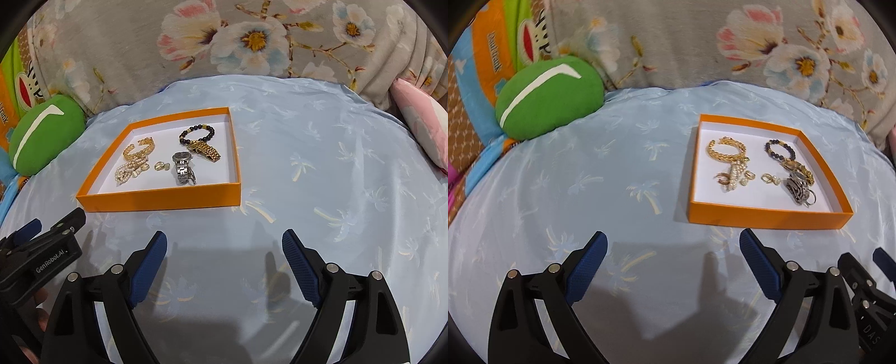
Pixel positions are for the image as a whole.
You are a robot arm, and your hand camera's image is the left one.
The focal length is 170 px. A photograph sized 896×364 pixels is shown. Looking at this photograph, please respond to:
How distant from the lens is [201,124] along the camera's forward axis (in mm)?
318

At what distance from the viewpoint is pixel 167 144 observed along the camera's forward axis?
0.918 ft

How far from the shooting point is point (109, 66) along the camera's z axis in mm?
337

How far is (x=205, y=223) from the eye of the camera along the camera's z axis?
0.163m

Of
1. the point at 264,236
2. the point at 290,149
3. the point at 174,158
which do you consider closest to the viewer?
the point at 264,236

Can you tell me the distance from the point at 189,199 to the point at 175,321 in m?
0.113

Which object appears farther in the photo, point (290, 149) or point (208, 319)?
point (290, 149)

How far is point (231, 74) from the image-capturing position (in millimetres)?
414

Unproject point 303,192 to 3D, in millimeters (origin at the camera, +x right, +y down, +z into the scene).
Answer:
(88, 4, 181)

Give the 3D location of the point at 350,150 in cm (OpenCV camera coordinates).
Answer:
(20.0, -6.0, 21.9)

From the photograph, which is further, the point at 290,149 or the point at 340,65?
the point at 340,65

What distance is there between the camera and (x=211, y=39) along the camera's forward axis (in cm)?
33.1

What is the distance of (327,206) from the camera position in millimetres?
162

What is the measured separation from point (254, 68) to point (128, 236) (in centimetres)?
49.9

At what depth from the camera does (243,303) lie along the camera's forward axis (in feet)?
0.350

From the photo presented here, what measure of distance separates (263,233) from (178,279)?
0.084 meters

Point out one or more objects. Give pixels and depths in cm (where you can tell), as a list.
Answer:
- pearl strand (126,170)
- gold watch (206,151): 23.2 cm
- pink pillow (423,126)
- silver watch (182,165): 20.0 cm
- gold chain bracelet (140,149)
- green cushion (45,134)

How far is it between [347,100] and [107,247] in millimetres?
645
